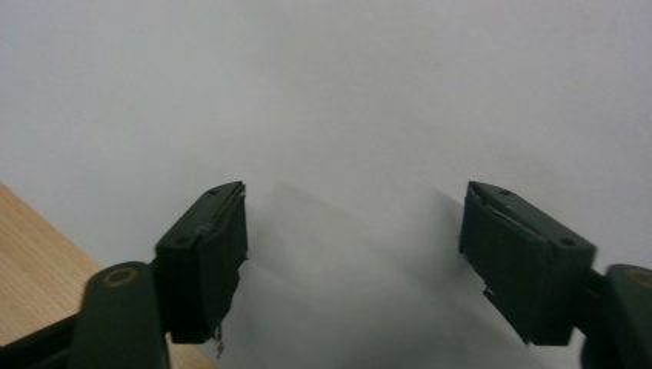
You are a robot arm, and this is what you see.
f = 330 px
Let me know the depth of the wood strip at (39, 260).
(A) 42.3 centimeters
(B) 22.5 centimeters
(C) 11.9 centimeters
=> C
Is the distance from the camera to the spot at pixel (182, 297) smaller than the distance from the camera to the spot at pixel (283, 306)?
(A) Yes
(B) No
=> A
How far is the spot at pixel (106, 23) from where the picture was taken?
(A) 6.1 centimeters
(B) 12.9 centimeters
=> B
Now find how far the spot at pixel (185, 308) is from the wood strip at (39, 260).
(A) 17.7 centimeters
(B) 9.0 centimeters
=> B
